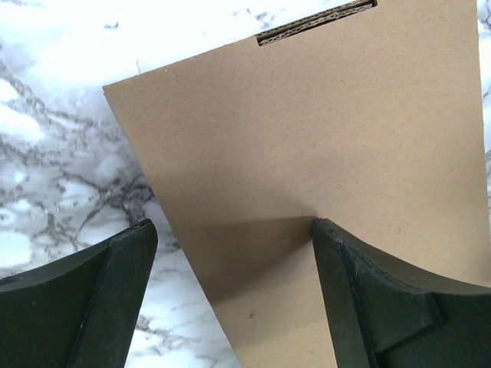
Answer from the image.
Prompt: Which direction and how far sideways to align the fingertips with the cardboard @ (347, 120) in metres?
Response: 0.054 to the right

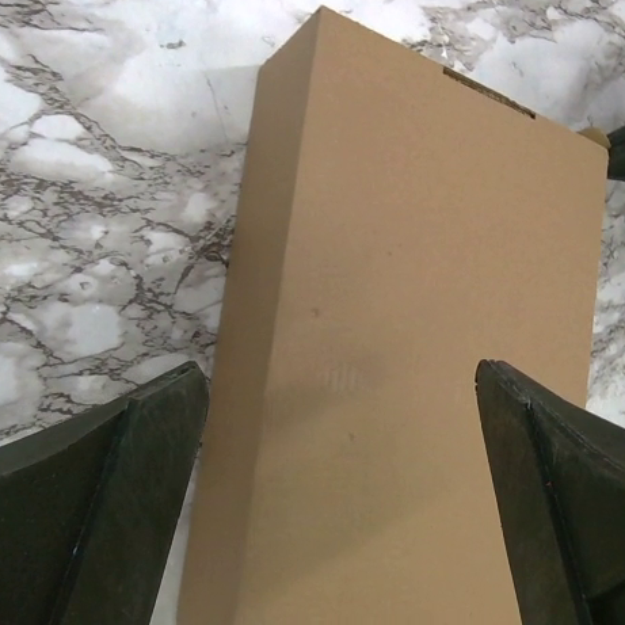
Prompt: Which direction and how far sideways to align the fingertips with the cardboard @ (418, 242) in metres?
Response: 0.030 to the right

